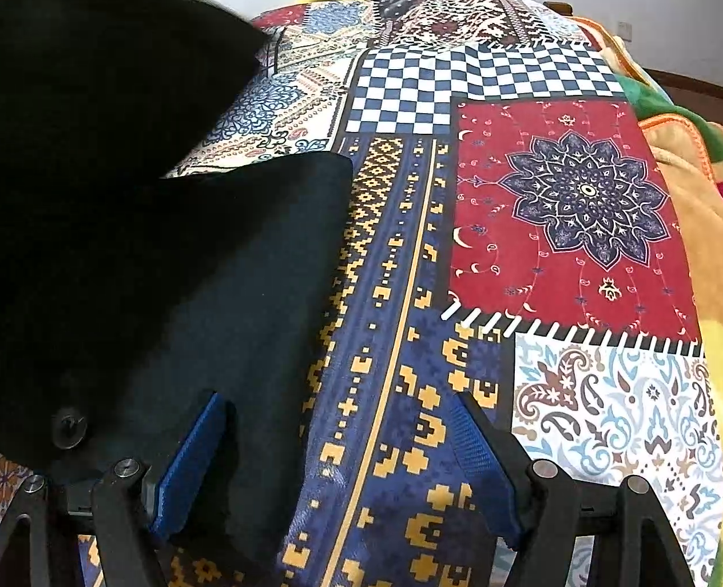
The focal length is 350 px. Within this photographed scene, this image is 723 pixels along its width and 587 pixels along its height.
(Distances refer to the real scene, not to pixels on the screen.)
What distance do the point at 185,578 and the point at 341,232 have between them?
0.156m

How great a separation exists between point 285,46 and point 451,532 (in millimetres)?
641

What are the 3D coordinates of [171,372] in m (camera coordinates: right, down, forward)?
(-0.072, 0.030, 0.119)

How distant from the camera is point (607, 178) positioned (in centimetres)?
18.9

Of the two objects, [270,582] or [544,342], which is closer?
[270,582]

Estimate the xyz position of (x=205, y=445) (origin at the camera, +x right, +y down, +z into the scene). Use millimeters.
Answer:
(-44, 43, 87)

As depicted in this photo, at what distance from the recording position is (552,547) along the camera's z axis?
0.048 m

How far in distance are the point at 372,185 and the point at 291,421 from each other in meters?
0.157

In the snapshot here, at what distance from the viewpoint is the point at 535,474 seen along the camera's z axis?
0.070 meters

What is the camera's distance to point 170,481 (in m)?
0.065

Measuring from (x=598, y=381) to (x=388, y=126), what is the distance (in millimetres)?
234

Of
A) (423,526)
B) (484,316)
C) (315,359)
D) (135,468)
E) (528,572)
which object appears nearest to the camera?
(528,572)

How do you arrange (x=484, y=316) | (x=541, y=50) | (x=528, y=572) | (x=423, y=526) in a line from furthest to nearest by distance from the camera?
(x=541, y=50)
(x=484, y=316)
(x=423, y=526)
(x=528, y=572)

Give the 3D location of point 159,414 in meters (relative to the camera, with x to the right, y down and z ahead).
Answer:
(-0.073, 0.043, 0.108)

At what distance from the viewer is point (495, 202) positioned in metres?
0.202

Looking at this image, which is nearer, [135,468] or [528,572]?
[528,572]

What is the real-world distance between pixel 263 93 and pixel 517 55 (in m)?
0.258

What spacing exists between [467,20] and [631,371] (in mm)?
421

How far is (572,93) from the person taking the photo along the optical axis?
226 millimetres

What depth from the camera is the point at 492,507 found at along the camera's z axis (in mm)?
71

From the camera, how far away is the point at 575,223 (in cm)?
18.0

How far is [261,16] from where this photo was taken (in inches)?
21.98

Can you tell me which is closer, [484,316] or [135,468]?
[135,468]
